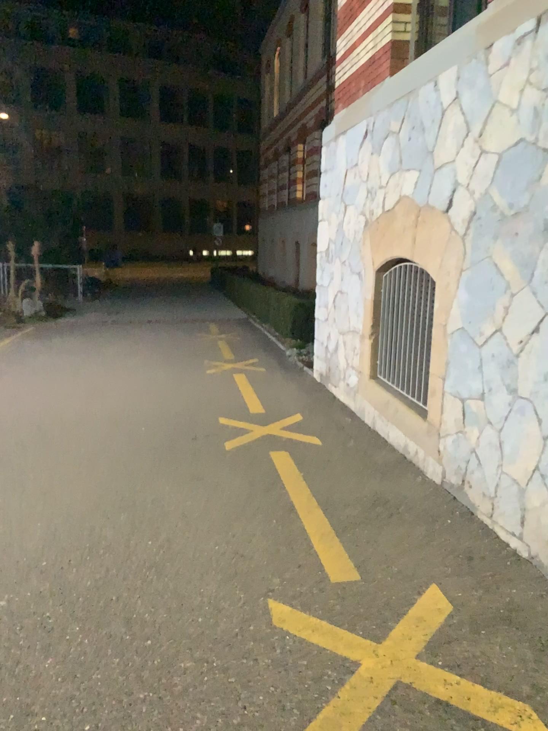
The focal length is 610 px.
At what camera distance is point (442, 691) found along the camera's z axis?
192cm

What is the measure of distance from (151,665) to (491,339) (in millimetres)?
2325

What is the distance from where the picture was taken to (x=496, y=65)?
309 centimetres

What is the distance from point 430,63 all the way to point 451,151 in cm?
70

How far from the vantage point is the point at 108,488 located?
4.10 metres

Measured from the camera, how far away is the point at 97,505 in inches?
150

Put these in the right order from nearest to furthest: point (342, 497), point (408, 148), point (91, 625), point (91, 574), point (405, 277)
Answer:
point (91, 625) < point (91, 574) < point (342, 497) < point (408, 148) < point (405, 277)

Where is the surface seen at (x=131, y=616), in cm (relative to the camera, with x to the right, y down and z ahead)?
(-61, 112, 263)

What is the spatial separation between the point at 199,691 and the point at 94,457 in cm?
275

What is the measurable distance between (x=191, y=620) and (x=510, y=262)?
2.32 meters

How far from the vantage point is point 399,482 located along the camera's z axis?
13.7 ft

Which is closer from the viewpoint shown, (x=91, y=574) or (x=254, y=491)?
(x=91, y=574)

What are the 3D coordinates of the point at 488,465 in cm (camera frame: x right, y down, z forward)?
(120, 60, 341)

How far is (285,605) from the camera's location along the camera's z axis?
271 cm

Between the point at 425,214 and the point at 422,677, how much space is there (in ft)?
10.2

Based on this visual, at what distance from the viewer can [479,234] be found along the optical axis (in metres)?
3.44

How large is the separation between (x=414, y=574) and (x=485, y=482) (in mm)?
780

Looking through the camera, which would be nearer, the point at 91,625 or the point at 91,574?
the point at 91,625

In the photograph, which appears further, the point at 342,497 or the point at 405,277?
the point at 405,277

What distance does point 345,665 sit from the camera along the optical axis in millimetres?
2256

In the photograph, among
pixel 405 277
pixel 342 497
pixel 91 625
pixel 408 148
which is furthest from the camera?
pixel 405 277

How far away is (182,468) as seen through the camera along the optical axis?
450cm

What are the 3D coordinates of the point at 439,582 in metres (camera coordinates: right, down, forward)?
(0.79, 1.07, 2.89)
